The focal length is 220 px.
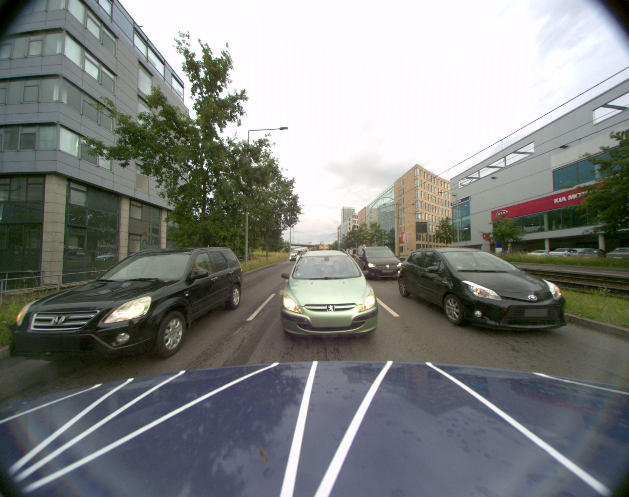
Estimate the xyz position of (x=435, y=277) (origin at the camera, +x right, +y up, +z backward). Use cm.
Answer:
(261, -57, -482)

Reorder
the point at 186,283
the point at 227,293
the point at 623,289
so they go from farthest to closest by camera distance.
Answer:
1. the point at 623,289
2. the point at 227,293
3. the point at 186,283

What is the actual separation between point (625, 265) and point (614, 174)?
725cm

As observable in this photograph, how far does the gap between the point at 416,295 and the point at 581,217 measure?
2402cm

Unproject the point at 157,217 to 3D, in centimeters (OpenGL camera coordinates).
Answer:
(-1756, 373, -2448)

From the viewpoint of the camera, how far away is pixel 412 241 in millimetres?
72606

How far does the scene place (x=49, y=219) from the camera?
1505 cm

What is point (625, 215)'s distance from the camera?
16861mm

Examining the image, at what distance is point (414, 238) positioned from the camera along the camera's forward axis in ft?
233

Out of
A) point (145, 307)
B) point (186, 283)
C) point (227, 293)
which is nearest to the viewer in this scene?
point (145, 307)

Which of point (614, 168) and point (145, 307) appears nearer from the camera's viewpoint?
point (145, 307)

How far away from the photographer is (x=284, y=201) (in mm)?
26690

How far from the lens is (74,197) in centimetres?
1642

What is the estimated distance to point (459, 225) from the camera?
122ft

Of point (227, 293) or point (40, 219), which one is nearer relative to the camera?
point (227, 293)

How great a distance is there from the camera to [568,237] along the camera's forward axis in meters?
33.1

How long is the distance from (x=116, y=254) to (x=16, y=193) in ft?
23.9

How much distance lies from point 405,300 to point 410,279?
2.76 feet

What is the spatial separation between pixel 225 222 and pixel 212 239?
1168 mm

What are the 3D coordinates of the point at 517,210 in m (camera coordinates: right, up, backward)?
(33.91, 6.79, -37.08)

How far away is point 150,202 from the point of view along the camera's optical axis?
2276 cm

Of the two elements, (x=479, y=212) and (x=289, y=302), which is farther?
(x=479, y=212)

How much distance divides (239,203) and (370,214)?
83.6 ft
